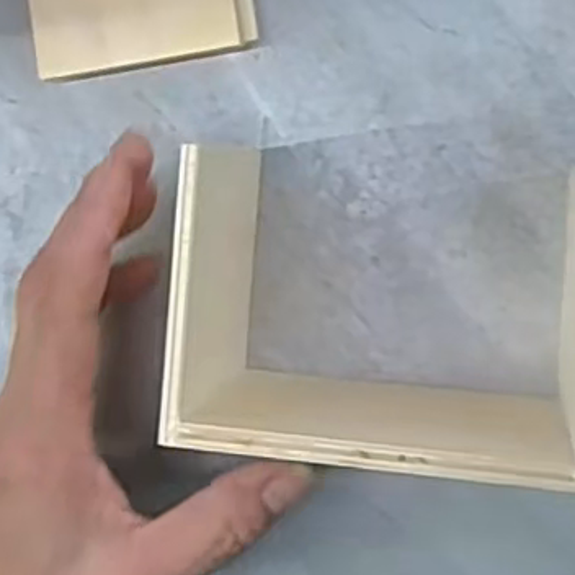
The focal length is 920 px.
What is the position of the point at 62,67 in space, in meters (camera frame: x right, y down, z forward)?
(-0.079, -0.078, 0.322)

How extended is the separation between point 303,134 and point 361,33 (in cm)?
4.1

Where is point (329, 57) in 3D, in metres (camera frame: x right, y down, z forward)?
(0.015, -0.081, 0.315)

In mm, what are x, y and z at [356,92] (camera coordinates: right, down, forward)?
(24, -69, 316)

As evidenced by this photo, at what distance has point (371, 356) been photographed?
0.326 meters

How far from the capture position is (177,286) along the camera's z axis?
25.9 cm

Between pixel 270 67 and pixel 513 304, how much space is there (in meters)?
0.118

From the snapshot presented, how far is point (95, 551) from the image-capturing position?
273 mm

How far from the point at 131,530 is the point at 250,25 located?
0.166 metres

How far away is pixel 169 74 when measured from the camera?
327 millimetres

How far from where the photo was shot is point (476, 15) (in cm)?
30.3

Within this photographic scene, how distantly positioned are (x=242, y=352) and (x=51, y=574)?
9.5 cm

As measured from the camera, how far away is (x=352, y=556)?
1.099 ft

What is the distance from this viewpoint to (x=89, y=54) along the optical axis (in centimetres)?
31.9

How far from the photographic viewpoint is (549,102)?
0.302m

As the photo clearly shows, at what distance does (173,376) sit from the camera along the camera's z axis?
0.859 ft

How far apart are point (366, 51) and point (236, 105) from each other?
0.051 meters
